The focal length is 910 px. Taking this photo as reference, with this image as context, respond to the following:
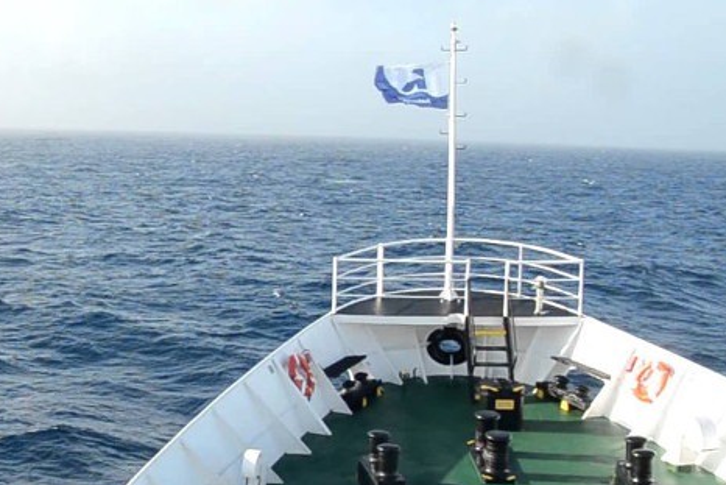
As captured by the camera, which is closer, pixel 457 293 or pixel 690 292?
pixel 457 293

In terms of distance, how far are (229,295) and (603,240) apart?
32333 mm

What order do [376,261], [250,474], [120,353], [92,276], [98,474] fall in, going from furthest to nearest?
[92,276]
[120,353]
[98,474]
[376,261]
[250,474]

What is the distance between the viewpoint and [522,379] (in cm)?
1651

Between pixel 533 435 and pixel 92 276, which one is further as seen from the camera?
pixel 92 276

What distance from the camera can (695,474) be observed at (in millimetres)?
12442

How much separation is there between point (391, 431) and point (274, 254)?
39.6 m

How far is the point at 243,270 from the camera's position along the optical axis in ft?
155

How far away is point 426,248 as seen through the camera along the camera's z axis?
192ft

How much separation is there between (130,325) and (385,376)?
19.7 meters

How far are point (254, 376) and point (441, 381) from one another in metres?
4.59

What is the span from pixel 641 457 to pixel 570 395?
4.32 metres

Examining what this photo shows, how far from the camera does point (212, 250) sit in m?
54.2

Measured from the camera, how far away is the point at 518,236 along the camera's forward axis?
207 feet

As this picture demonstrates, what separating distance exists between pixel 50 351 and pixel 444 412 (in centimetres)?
1901

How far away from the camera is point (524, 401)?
50.5 feet

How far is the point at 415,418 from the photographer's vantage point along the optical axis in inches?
567

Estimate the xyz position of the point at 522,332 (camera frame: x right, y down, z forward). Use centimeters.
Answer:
(294, 167, 1677)

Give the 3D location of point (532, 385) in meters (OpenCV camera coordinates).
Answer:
(3.02, 2.56, 16.27)

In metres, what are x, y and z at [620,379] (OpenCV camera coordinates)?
(4.17, 2.22, 14.77)

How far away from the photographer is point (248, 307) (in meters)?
37.7

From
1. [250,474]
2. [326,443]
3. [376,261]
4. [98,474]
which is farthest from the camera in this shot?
[98,474]

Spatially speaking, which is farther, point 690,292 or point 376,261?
point 690,292
